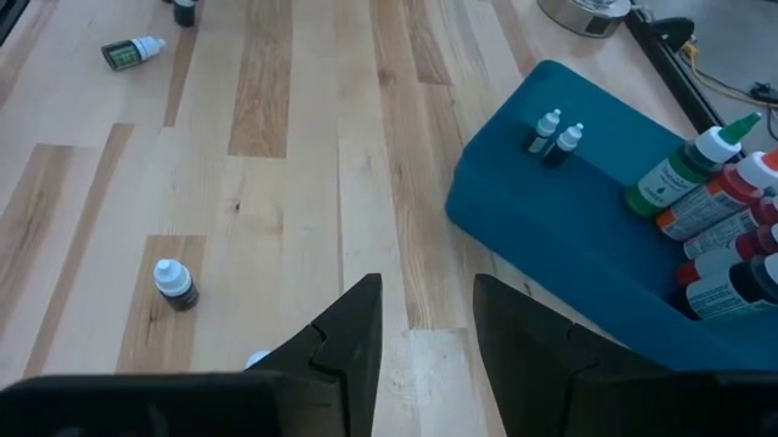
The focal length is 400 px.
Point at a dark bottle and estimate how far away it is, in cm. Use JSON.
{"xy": [736, 291], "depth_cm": 27.6}
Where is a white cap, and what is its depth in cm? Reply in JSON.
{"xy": [172, 273], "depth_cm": 21.9}
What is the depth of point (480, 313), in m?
0.098
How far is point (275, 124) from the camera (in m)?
0.344
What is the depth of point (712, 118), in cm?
47.5
